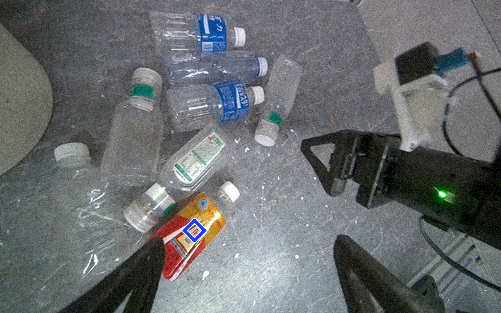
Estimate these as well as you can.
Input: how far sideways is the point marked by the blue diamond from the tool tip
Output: It comes to 7.0 cm left.
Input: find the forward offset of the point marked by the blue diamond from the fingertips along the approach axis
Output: It's 9.5 cm.
